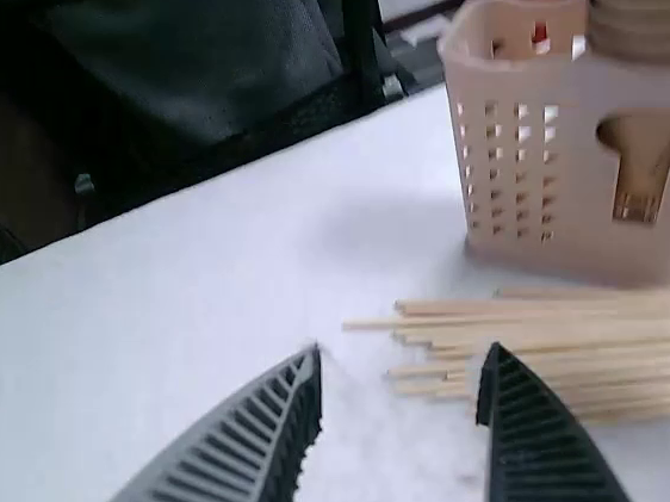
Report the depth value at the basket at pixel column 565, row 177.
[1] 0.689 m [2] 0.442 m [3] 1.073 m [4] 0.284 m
4
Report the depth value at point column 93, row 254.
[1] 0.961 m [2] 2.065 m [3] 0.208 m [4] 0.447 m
4
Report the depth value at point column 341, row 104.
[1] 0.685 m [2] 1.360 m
1
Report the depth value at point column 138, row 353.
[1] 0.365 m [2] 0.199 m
1
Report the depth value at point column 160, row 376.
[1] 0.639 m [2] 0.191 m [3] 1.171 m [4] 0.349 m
4
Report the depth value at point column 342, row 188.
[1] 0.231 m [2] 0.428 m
2
